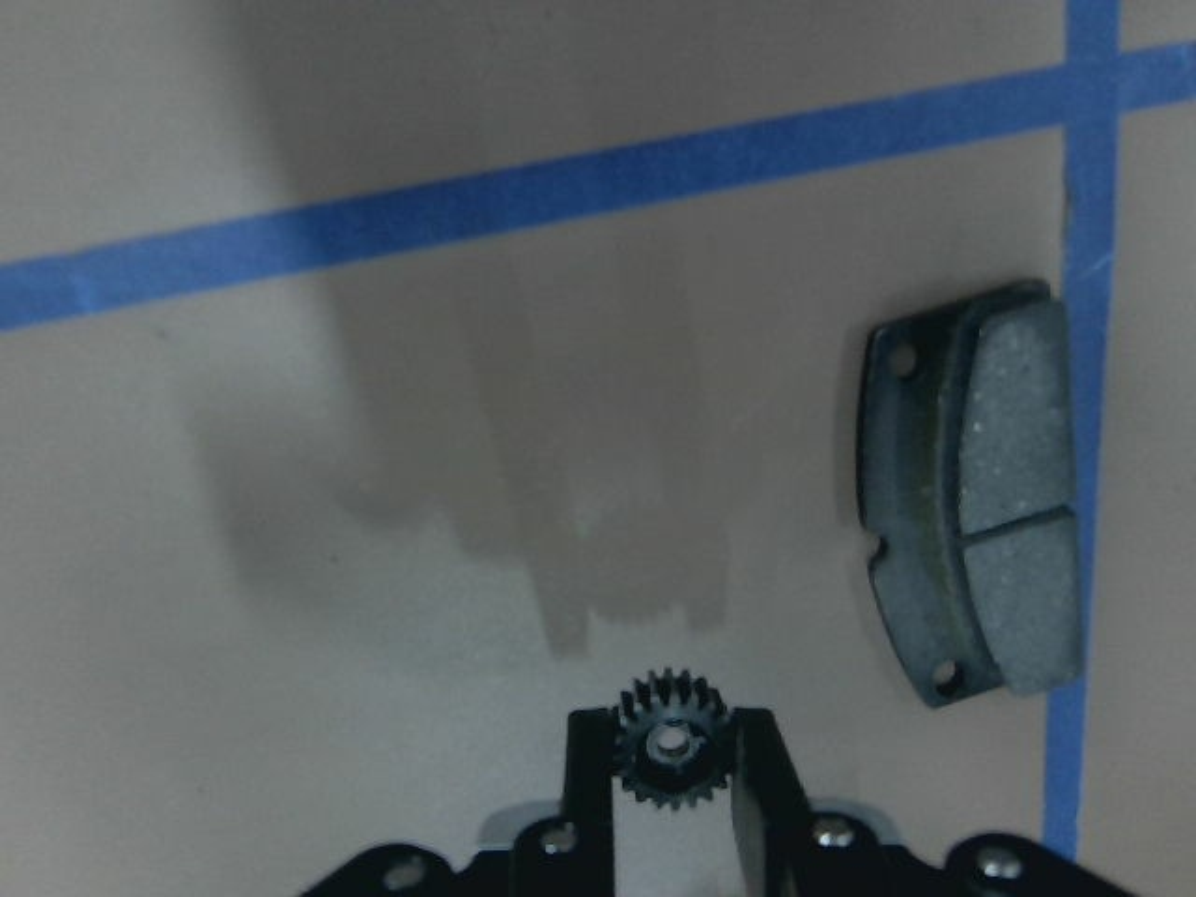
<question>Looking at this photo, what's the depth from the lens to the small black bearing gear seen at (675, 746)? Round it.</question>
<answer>15 centimetres.</answer>
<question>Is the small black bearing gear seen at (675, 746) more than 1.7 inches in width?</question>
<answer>No.</answer>
